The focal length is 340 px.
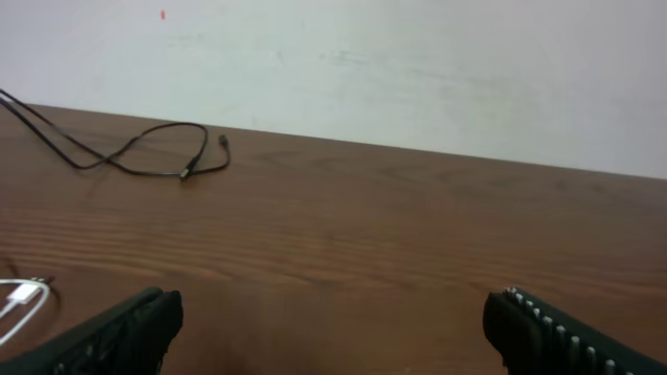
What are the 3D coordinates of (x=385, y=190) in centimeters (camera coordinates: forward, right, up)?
(49.6, 7.1, -0.3)

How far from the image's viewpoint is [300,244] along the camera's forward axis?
0.366m

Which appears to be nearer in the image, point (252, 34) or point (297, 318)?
point (297, 318)

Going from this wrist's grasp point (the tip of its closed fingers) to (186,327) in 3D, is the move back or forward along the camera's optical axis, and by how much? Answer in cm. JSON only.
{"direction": "forward", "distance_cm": 16.6}

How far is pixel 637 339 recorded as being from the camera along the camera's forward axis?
1.078 feet

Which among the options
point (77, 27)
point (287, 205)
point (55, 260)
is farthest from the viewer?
point (77, 27)

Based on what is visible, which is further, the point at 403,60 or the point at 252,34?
the point at 403,60

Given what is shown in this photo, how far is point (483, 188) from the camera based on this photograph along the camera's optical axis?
55.6 cm

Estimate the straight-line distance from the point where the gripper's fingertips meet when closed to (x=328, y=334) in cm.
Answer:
20.2

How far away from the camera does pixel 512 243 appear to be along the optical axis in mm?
435

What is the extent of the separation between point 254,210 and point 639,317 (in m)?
0.436

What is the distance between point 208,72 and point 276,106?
0.119 m

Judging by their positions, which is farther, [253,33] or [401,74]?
[401,74]

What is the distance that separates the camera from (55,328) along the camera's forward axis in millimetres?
244

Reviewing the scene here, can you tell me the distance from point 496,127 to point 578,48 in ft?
0.599

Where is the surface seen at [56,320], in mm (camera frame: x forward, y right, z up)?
(250, -208, -99)

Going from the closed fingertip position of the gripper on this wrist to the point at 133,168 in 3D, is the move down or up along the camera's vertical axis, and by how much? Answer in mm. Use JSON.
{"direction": "up", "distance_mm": 60}

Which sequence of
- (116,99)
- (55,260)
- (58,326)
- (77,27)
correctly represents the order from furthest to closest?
(116,99) → (77,27) → (55,260) → (58,326)

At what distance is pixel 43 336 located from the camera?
0.780 feet

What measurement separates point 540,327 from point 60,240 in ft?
1.277

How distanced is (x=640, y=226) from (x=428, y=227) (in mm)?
378

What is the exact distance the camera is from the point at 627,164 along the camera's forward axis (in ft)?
2.328

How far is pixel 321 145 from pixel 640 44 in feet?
1.919

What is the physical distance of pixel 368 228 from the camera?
0.409m

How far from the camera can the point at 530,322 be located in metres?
0.074

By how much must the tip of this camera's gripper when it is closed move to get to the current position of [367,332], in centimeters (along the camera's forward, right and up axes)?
(19.0, 2.7, -8.8)

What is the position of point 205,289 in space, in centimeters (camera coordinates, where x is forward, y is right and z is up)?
(29.6, -11.5, -8.9)
